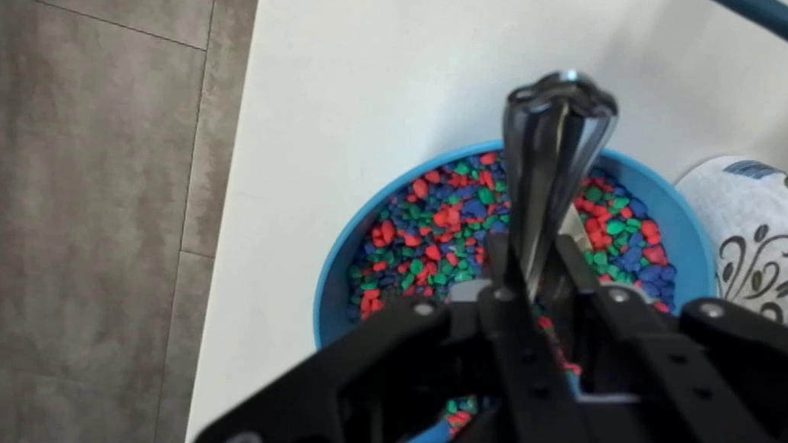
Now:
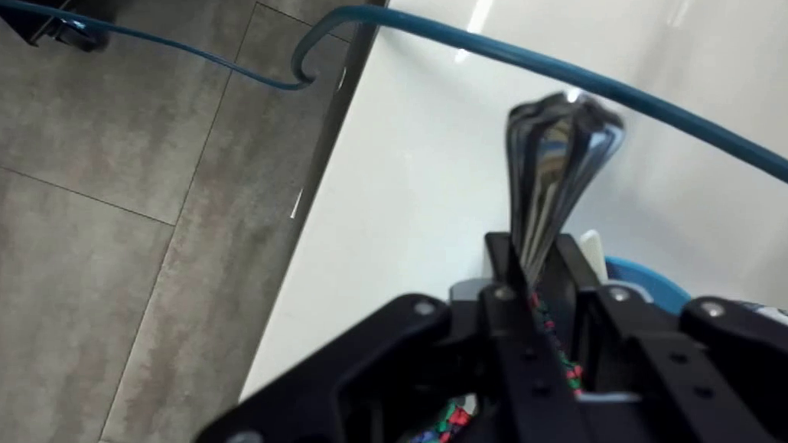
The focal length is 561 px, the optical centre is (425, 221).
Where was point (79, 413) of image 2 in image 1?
[157, 229]
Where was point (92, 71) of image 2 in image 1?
out of view
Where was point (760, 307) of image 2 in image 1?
[768, 173]
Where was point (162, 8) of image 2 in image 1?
out of view
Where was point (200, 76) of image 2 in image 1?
out of view
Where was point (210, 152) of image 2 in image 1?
out of view
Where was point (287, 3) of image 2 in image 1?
out of view
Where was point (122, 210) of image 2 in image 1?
[151, 36]
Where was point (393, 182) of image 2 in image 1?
[333, 46]
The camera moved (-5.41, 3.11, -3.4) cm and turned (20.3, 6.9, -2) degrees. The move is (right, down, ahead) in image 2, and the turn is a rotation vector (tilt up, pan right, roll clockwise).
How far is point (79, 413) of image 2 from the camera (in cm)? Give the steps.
In image 1: (157, 229)
Lens distortion: small
With the camera's turn undone = (157, 229) rotated by (-20.3, -6.9, 2) degrees = (41, 434)
Shift in x = 41 - 79 = -38 px
Pixels from centre = 41 - 425 = -384 px
Depth = (focal length * move right - pixels from centre * move ahead) / shift = (561 * (-5.41) - (-384) * (-3.4)) / (-38) = (-3035.01 - 1305.6) / (-38) = -4340.61 / (-38) = 114.2 cm
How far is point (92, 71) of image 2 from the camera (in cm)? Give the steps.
In image 1: out of view, so can't triangulate
Depth: about 103.8 cm
